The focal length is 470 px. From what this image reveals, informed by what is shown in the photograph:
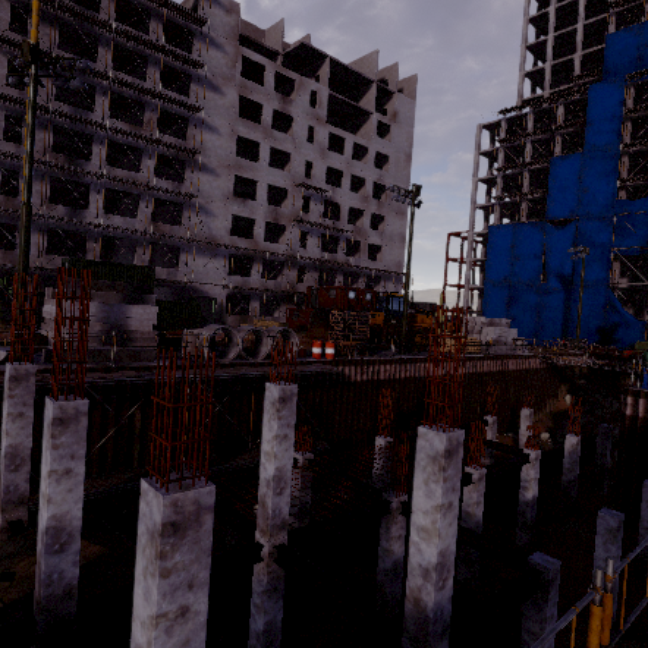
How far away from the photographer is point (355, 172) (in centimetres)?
5841

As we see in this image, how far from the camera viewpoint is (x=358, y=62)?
204 ft

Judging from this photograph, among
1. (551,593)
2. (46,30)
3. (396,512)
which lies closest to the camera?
(551,593)

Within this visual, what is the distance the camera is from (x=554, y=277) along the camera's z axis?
5767 cm

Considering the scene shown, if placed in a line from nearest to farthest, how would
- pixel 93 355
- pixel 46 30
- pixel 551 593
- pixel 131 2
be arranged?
pixel 551 593
pixel 93 355
pixel 46 30
pixel 131 2

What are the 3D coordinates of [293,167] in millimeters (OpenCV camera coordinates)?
(-3236, -17463, 52273)

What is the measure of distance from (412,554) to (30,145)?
58.8ft

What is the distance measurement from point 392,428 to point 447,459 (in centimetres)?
2196

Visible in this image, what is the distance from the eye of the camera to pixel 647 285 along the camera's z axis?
2039 inches

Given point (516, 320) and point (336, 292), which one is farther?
point (516, 320)

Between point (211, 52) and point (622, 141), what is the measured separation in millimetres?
50209

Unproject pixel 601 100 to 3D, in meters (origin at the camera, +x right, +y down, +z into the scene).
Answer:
(33.10, -26.58, 54.39)

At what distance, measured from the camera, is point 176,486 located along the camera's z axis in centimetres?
520

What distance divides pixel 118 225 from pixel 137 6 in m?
19.5

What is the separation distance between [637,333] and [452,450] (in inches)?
2113

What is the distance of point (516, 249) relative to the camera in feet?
203

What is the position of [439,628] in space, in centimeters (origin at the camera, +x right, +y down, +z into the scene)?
(209, 547, 845)

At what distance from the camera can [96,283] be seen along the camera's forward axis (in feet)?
70.7

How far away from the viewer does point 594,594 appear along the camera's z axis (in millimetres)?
2793

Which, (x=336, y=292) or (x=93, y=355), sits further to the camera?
(x=336, y=292)

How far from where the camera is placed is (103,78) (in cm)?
3865

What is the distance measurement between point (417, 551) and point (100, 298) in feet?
60.2

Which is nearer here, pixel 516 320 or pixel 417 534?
pixel 417 534
